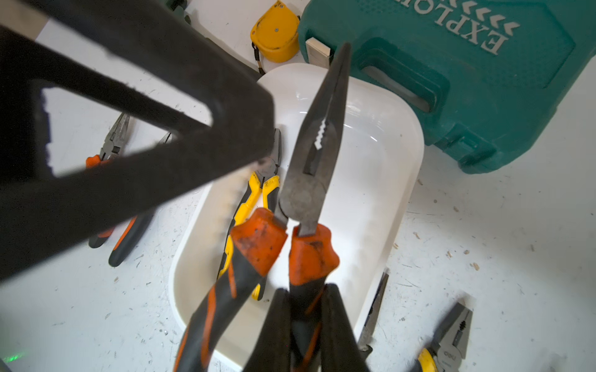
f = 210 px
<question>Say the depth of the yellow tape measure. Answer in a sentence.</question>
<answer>Looking through the camera, the yellow tape measure is about 25.8 centimeters away.</answer>
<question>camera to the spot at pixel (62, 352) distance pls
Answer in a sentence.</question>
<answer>The distance between the lens and the spot at pixel (62, 352) is 24.8 centimeters.</answer>
